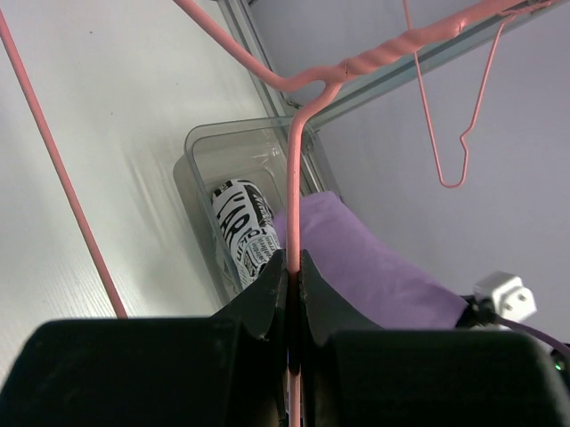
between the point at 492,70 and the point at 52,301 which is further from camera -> The point at 492,70.
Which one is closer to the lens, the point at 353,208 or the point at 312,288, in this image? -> The point at 312,288.
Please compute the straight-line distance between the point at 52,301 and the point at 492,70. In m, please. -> 0.644 metres.
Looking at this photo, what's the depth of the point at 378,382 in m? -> 0.030 metres.
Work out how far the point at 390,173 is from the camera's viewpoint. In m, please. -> 0.647 metres.
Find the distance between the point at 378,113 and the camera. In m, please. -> 0.620 metres.
